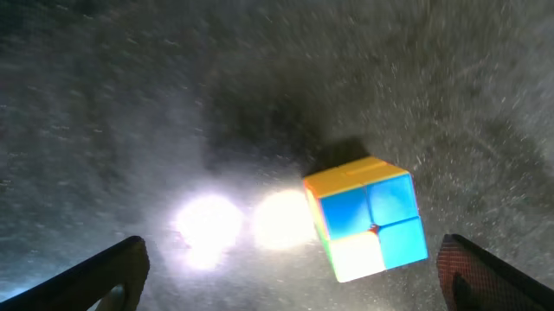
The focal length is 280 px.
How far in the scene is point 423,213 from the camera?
8.04 inches

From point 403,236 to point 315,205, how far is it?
50mm

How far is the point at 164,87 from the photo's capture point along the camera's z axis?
0.609ft

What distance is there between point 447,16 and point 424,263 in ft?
0.570

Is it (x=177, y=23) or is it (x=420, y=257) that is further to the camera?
(x=177, y=23)

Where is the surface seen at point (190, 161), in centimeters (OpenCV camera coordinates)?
(-5.8, 0.2, 19.3)

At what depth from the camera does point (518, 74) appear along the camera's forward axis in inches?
7.60

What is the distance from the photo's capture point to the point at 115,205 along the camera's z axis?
0.195 meters

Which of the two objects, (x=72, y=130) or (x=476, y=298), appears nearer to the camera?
(x=476, y=298)

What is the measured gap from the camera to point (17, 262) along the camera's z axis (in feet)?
0.651

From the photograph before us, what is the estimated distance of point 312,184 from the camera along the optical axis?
0.174 metres

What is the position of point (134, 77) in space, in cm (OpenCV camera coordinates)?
(-9.2, -5.3, 18.4)

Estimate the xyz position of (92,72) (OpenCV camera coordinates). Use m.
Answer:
(-0.119, -0.055, 0.182)

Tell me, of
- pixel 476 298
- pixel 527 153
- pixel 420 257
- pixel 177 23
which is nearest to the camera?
pixel 476 298

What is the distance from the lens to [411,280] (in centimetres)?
21.1

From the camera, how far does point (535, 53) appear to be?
0.191 metres

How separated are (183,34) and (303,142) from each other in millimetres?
105

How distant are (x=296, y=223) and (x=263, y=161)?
0.164ft

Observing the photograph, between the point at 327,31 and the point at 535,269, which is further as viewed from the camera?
the point at 535,269

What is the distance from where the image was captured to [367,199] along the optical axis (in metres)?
0.148

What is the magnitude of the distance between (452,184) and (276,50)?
0.155m

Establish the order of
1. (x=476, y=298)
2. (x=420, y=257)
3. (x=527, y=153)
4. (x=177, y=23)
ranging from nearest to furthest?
(x=476, y=298)
(x=420, y=257)
(x=177, y=23)
(x=527, y=153)

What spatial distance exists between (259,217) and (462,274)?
134mm
